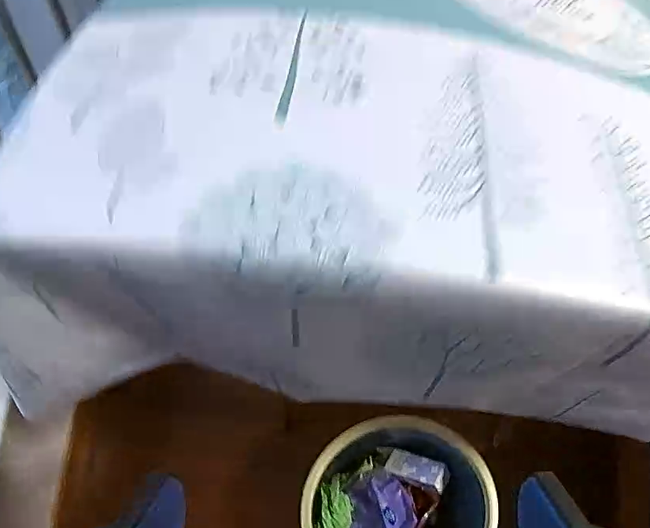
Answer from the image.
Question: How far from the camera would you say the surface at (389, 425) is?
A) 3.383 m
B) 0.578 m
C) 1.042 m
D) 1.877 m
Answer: B) 0.578 m

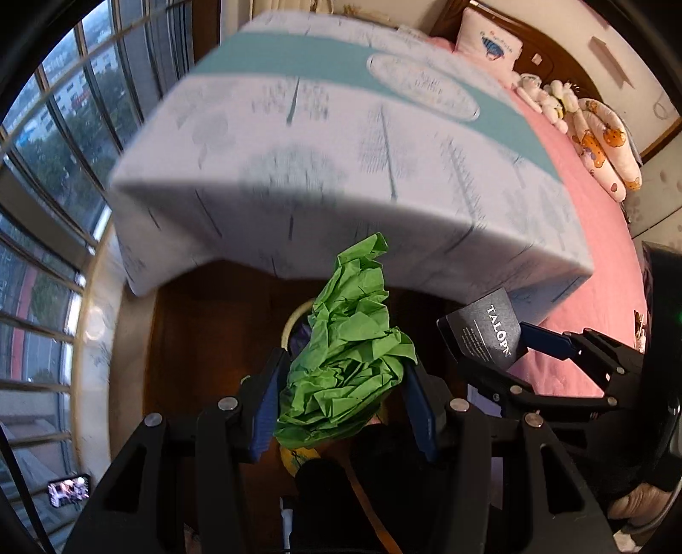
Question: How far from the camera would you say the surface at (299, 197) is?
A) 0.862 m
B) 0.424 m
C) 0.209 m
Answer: C) 0.209 m

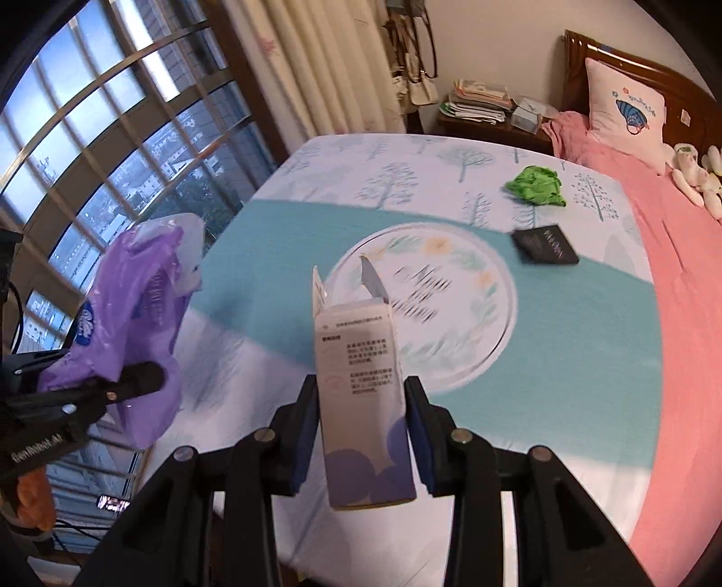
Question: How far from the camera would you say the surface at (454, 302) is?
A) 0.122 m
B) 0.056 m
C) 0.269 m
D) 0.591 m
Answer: C) 0.269 m

